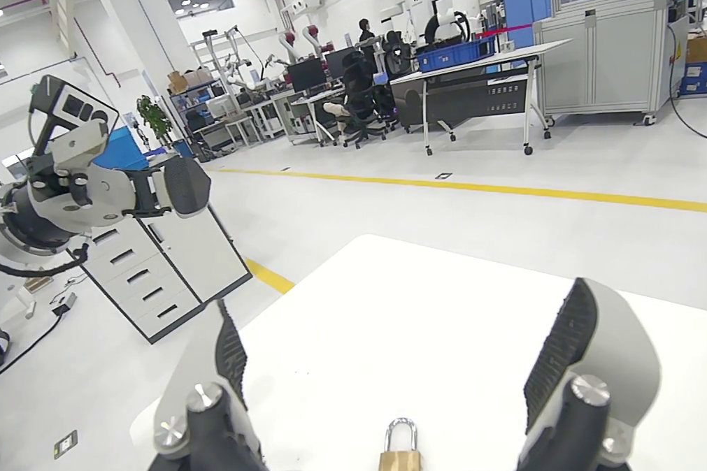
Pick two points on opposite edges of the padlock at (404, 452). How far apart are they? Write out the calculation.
Real size ≈ 4.1 cm
Endpoints: (382, 452), (419, 452)
Apparent size = 419 − 382 = 37 px
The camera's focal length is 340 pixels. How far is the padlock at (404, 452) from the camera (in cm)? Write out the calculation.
Depth = focal length × real size / apparent size = 340 × 4.1 / 37 = 37.7 cm
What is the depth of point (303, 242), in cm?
281.4
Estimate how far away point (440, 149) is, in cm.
364.2
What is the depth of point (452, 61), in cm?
299.2
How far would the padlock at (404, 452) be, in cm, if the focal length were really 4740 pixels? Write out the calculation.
Depth = focal length × real size / apparent size = 4740 × 4.1 / 37 = 525.2 cm
